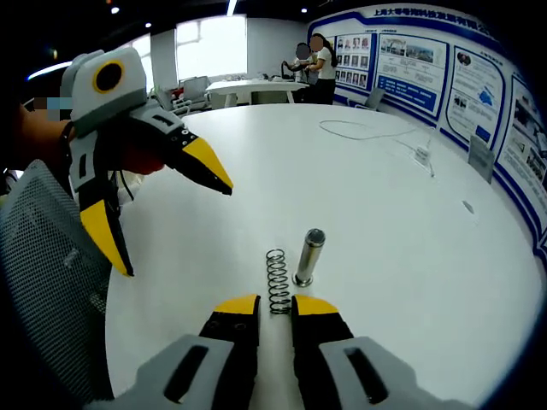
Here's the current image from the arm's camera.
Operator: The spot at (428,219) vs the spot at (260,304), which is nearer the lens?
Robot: the spot at (260,304)
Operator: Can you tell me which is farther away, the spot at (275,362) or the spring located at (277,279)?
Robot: the spring located at (277,279)
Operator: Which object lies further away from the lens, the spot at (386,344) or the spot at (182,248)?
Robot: the spot at (182,248)
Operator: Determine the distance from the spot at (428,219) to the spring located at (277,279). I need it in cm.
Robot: 22.5cm
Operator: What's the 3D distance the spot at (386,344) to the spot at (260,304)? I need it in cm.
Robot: 10.8cm
